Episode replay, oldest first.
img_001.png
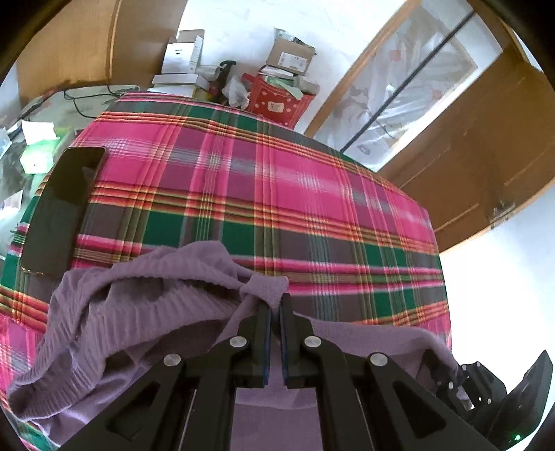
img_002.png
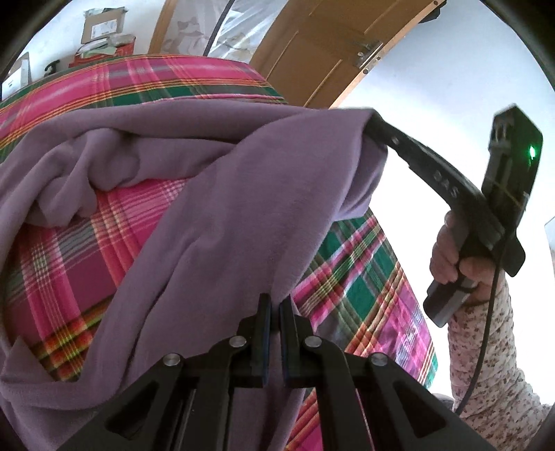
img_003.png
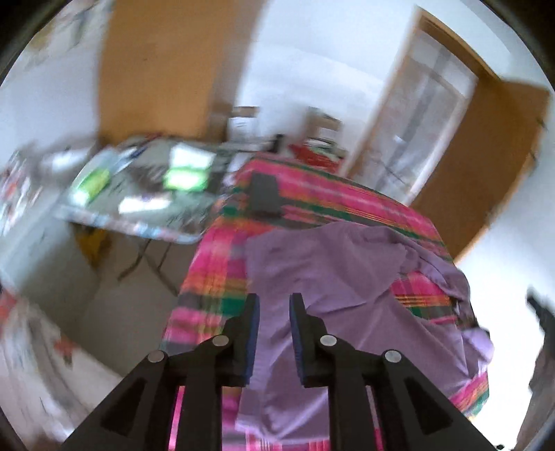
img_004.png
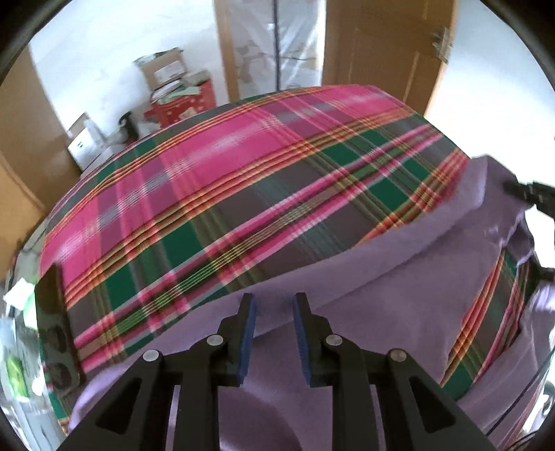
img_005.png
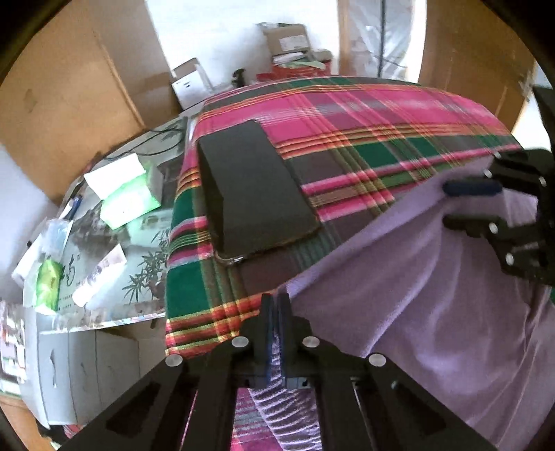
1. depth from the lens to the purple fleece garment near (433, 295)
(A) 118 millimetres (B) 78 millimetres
(A) 118 millimetres
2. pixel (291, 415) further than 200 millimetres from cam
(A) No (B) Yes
(A) No
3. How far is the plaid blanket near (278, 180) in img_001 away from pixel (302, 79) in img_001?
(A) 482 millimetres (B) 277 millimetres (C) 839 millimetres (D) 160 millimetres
(C) 839 millimetres
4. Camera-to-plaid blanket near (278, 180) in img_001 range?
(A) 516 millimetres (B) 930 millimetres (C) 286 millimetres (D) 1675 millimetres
(C) 286 millimetres
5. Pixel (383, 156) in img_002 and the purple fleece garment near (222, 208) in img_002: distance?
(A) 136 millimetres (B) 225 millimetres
(A) 136 millimetres
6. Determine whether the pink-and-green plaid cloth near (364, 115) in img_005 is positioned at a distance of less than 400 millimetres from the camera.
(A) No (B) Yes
(B) Yes
